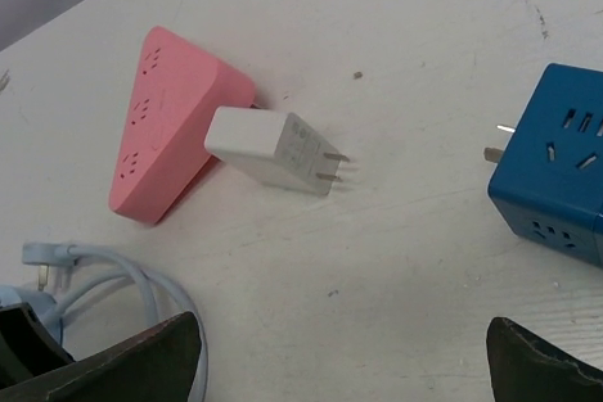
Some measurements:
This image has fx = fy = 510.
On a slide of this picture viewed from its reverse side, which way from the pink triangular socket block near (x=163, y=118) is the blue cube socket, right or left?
left

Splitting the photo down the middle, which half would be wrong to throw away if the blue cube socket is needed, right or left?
right

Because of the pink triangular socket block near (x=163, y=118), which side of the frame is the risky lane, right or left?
left

